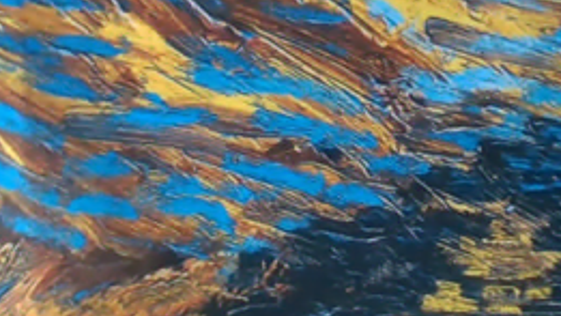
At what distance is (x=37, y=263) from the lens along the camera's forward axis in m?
0.346

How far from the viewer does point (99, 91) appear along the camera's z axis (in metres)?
0.341

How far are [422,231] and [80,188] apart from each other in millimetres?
120

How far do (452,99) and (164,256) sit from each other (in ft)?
0.376

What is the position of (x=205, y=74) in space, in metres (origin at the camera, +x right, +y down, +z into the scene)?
(-0.026, -0.029, 0.338)

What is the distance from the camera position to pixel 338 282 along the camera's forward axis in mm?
342

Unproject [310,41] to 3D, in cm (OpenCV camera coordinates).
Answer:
(1.0, -4.0, 33.4)

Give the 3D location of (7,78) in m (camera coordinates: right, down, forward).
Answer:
(-0.093, -0.027, 0.339)

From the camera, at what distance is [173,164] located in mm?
342

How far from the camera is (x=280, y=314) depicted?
34.4 centimetres

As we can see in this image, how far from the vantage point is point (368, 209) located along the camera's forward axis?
339mm

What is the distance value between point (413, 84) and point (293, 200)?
0.058m

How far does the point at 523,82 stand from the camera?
1.085 ft

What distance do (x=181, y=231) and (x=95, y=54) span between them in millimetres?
68

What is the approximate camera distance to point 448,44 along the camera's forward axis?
331 mm

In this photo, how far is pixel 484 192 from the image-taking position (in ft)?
1.100

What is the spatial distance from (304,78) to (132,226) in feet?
0.260

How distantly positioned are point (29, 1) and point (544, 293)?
8.09 inches
